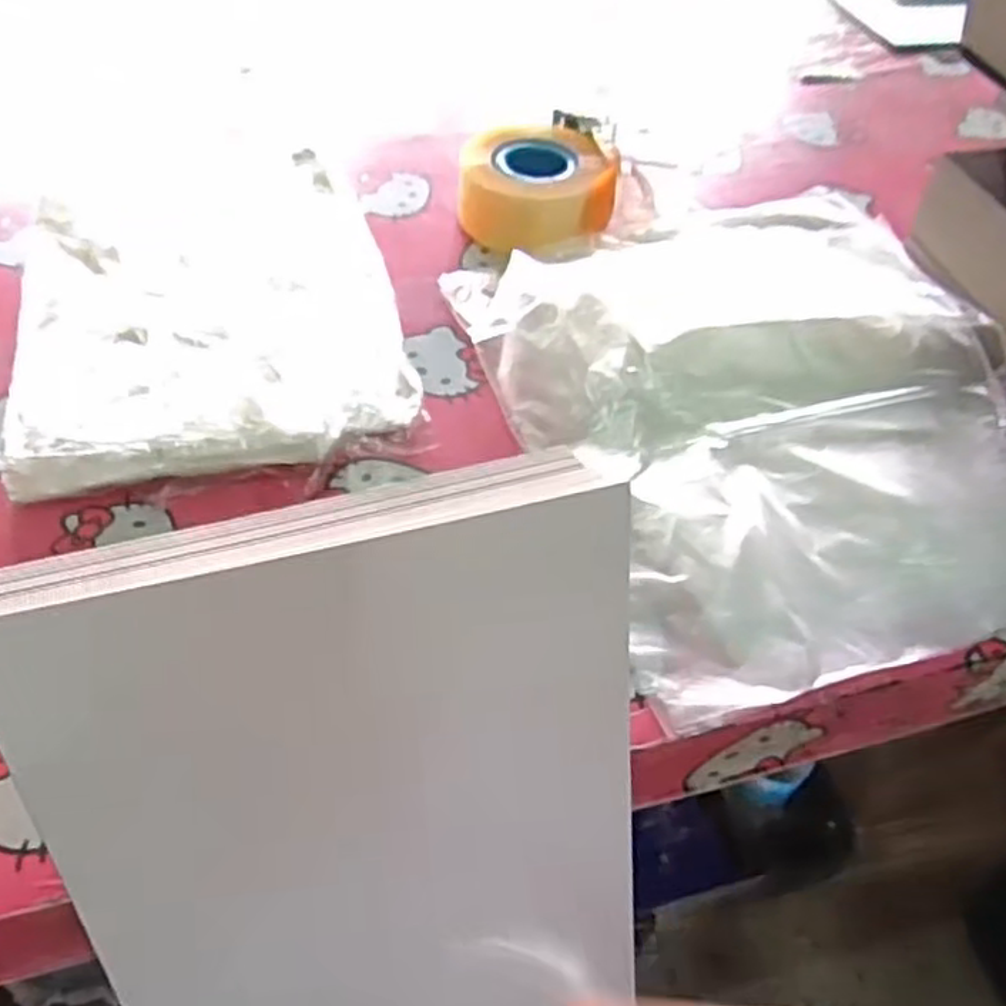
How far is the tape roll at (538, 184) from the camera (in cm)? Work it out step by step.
Opposite edges: (457, 191), (616, 191)
Actual size ~ 13.8 cm
Size in the image = 616 - 457 = 159 px
Focal length ~ 860 px
Distance = focal length * actual size / size in the image = 860 * 13.8 / 159 = 74.6 cm
